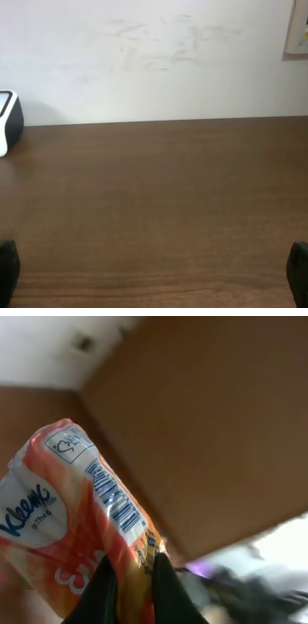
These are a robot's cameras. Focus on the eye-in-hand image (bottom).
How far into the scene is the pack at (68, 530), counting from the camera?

~9 cm

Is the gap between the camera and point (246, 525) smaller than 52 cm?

no

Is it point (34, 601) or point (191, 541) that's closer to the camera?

point (34, 601)

